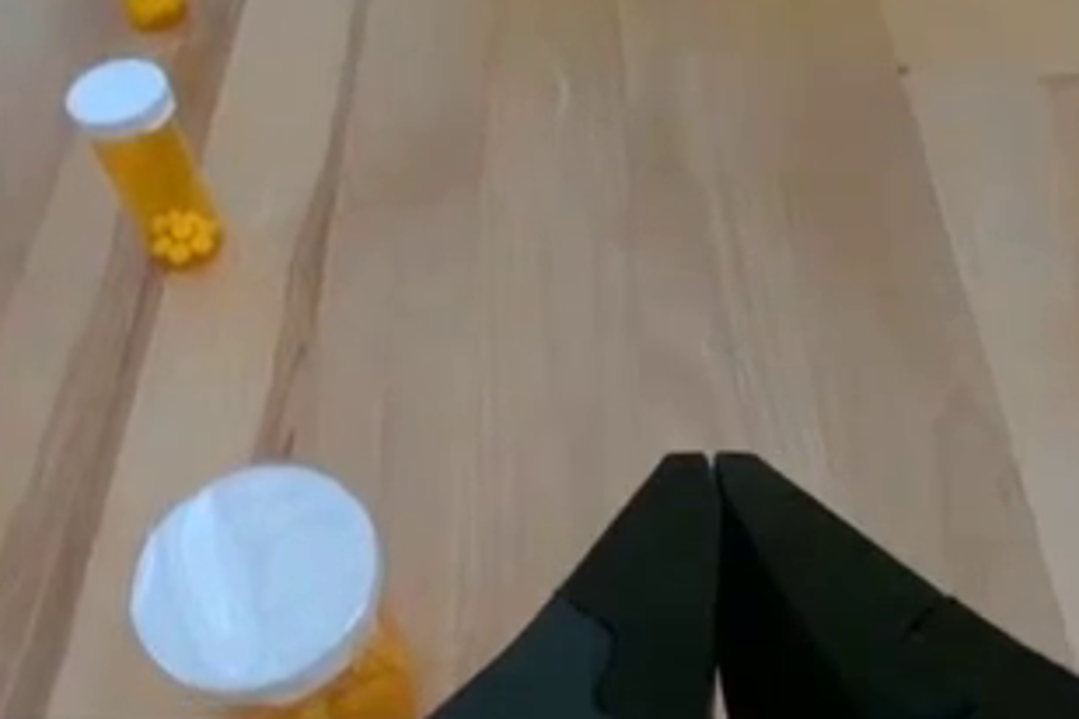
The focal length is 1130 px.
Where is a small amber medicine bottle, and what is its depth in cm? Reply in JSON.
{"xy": [260, 623], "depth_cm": 19.9}
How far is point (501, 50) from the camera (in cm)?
39.9
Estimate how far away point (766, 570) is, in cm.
8.0
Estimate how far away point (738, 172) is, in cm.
35.6
